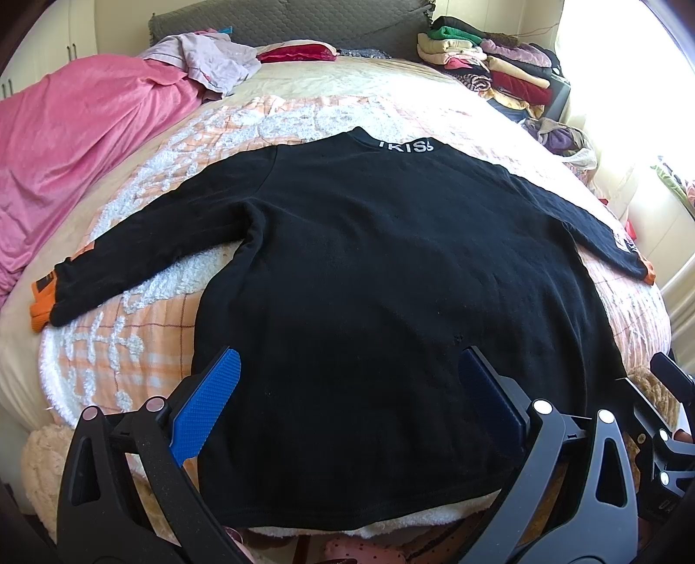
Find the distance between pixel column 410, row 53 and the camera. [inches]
56.5

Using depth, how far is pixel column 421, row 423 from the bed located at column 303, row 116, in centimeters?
54.3

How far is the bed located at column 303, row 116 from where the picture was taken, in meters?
0.468

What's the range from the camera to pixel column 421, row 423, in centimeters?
15.5

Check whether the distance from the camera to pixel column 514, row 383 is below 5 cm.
no

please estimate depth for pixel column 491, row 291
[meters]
0.209

